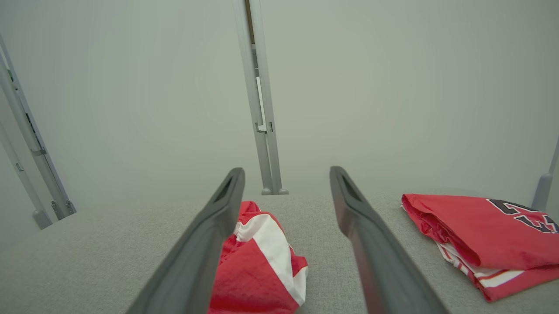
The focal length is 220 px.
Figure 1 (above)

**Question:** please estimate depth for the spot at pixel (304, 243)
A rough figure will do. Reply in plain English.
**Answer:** It's 34 centimeters away.

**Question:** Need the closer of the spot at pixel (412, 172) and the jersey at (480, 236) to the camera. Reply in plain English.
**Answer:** The nearer one is the jersey at (480, 236).

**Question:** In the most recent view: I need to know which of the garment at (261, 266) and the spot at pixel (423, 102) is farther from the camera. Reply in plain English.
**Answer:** Probably the spot at pixel (423, 102).

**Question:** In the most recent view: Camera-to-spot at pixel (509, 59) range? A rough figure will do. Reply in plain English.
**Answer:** It's roughly 61 centimeters from the lens.

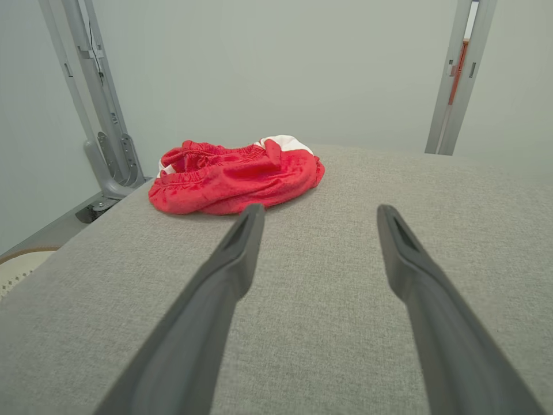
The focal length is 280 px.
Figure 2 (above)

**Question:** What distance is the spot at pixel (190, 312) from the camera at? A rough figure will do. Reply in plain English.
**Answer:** I'd estimate 7 centimeters.

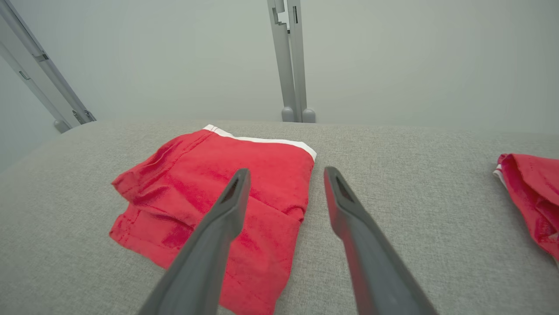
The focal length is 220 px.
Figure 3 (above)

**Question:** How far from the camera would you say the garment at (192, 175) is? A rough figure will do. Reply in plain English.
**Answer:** Somewhere near 21 centimeters.

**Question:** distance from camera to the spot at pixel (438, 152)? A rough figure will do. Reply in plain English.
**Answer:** That's 26 centimeters.

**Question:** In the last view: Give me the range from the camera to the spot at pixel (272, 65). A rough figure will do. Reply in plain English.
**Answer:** It's roughly 61 centimeters from the lens.

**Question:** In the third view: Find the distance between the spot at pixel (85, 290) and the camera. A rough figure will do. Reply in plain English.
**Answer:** It's about 19 centimeters away.

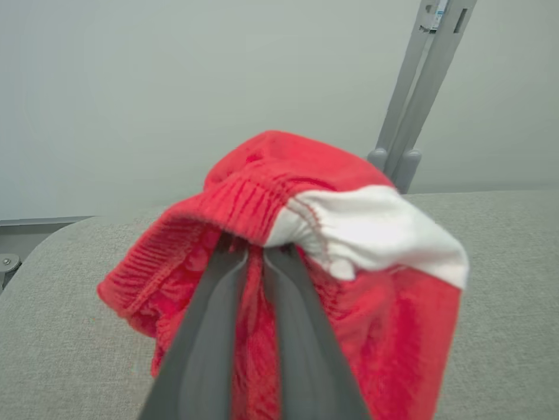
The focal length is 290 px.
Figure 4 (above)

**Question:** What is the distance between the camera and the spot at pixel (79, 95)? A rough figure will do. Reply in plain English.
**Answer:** 46 centimeters from the camera.

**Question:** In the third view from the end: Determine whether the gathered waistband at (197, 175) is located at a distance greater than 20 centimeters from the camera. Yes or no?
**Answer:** yes

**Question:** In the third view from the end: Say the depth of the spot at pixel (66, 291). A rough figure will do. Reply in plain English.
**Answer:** Close to 28 centimeters.

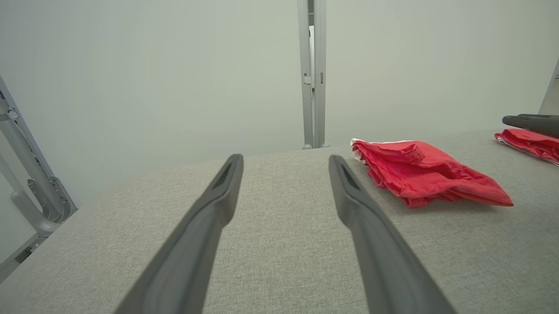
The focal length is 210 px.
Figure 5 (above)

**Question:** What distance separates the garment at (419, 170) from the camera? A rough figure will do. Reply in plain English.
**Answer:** I'd say 30 centimeters.

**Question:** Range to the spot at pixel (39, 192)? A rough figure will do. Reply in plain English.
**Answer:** 78 centimeters, roughly.

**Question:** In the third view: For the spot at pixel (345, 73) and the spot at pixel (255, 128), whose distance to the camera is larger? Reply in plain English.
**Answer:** The spot at pixel (345, 73) is more distant.

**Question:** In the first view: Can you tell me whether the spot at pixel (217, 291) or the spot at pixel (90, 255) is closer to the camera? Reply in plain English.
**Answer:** the spot at pixel (217, 291)

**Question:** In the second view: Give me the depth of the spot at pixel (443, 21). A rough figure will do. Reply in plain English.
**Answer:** The camera is 60 centimeters from the spot at pixel (443, 21).

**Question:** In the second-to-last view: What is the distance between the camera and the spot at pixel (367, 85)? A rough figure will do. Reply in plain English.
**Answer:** The camera is 51 centimeters from the spot at pixel (367, 85).

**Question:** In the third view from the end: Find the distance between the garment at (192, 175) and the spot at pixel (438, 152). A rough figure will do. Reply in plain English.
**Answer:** That's roughly 29 centimeters.

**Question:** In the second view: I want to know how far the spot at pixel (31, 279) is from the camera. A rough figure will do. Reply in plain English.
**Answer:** Close to 30 centimeters.

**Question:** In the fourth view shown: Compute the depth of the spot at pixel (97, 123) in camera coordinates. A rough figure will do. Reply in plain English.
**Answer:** The camera is 50 centimeters from the spot at pixel (97, 123).

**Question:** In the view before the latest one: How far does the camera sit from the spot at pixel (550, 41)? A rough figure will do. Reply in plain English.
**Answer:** The camera is 48 centimeters from the spot at pixel (550, 41).

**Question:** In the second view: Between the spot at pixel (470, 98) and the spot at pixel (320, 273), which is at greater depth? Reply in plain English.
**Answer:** The spot at pixel (470, 98) is the farther one.

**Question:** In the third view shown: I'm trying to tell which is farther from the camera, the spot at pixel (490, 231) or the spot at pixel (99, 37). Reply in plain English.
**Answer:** The spot at pixel (99, 37) is more distant.

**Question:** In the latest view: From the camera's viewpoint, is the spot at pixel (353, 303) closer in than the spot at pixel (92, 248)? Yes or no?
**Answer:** yes

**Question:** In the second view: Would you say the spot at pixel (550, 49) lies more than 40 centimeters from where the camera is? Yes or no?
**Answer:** yes

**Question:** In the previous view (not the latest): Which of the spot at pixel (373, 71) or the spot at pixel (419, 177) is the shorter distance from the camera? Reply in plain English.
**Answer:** That would be the spot at pixel (373, 71).

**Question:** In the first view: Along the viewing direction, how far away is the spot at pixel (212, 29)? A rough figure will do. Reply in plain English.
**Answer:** The spot at pixel (212, 29) sits about 69 centimeters away.

